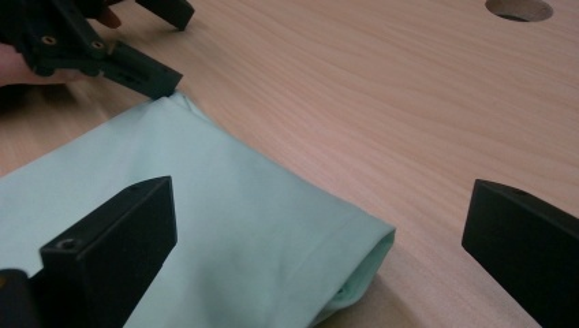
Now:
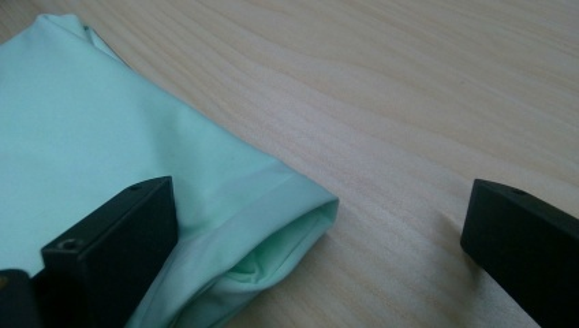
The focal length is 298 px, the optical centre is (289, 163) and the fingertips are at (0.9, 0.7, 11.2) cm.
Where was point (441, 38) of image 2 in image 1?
[476, 75]
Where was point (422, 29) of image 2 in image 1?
[462, 68]
